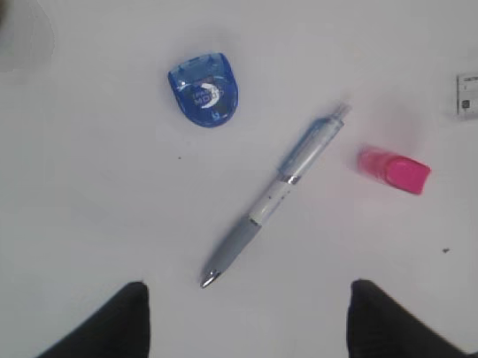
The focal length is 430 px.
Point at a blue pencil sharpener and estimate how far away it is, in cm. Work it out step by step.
Pixel: (205, 89)
Edge pixels: (192, 58), (220, 124)
Apparent size = √((220 - 192)² + (124 - 58)²) = 72 px
Real size ≈ 4.1 cm
Depth = focal length × real size / apparent size = 430 × 4.1 / 72 = 24.5 cm
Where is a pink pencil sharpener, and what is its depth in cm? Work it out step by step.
Pixel: (394, 171)
Edge pixels: (357, 154), (425, 182)
Apparent size = √((425 - 357)² + (182 - 154)²) = 74 px
Real size ≈ 4.6 cm
Depth = focal length × real size / apparent size = 430 × 4.6 / 74 = 26.7 cm
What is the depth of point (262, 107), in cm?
27.4
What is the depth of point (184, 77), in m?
0.25
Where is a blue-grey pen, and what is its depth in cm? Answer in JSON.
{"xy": [272, 194], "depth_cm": 27.7}
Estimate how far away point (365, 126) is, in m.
0.28
